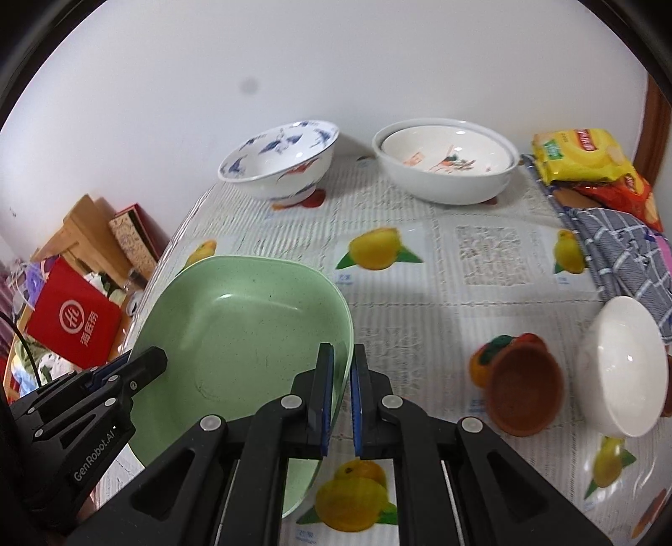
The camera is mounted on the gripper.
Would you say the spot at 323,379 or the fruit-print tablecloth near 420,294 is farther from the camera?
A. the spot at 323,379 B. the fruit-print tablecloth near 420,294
B
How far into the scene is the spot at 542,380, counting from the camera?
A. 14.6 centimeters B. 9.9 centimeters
A
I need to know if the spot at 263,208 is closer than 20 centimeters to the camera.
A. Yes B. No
B
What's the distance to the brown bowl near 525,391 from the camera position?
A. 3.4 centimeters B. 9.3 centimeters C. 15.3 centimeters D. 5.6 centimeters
C
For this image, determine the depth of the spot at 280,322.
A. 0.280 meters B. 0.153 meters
B
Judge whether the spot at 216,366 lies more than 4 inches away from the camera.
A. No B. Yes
B
